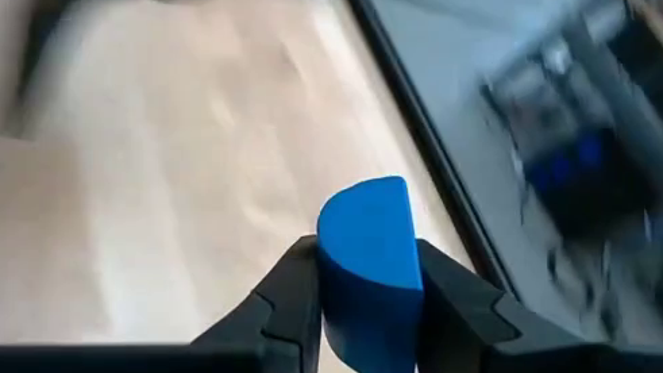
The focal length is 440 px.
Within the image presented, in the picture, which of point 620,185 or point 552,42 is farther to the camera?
point 552,42

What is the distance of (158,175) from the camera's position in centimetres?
27.0

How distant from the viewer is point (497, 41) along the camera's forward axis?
307.6cm

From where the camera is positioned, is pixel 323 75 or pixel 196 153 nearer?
pixel 196 153

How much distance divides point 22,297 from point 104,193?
6.7cm

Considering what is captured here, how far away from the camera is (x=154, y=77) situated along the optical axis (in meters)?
0.302

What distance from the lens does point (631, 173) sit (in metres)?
2.044

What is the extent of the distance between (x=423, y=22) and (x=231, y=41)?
8.155 feet

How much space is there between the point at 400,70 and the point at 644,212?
211.9 cm

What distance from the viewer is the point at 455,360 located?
0.239 feet

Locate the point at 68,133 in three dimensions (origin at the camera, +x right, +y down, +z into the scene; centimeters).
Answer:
(-15.4, -3.1, 25.1)

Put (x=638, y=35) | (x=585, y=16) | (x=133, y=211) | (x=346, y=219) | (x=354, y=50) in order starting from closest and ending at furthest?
(x=346, y=219) → (x=133, y=211) → (x=354, y=50) → (x=638, y=35) → (x=585, y=16)

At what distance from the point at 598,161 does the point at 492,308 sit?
2439mm

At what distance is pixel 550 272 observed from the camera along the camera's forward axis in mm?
2070

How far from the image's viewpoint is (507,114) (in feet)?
8.511

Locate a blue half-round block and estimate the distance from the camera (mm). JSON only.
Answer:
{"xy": [369, 277], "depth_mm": 81}

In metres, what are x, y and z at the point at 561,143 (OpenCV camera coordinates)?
(1.201, -0.224, 2.292)

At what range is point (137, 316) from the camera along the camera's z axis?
8.93 inches
